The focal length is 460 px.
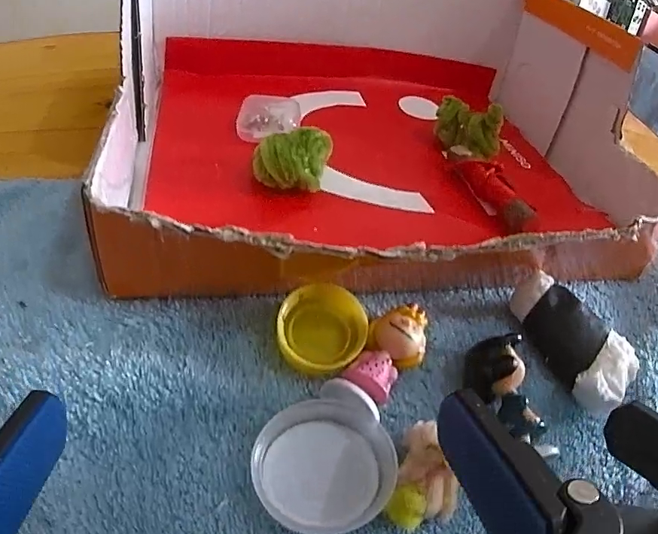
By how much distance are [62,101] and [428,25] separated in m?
0.271

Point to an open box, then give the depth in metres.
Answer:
(401, 259), 0.140 metres

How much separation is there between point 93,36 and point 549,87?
398 millimetres

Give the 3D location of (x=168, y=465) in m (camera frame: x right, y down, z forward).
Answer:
(-0.045, 0.059, 0.120)

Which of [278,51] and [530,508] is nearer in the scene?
[530,508]

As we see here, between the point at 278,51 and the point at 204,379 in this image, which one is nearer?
the point at 204,379

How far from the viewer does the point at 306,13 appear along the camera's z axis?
11.17 inches

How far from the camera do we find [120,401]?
5.09 inches

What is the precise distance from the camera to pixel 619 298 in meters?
0.216

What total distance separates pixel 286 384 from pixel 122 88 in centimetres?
14.3

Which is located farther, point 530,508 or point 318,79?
point 318,79

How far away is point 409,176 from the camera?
0.246 meters

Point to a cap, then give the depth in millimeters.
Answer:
(324, 331), 159 millimeters

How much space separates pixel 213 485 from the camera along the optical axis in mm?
119

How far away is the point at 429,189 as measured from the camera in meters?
0.239

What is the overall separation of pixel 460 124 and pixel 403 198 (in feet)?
0.262

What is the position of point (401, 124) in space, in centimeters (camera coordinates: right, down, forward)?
(5.0, -9.3, 29.2)

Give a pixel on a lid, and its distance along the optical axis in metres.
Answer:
(320, 471), 0.126 metres

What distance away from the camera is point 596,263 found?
20.2 cm

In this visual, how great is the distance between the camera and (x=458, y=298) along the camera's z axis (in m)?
0.190
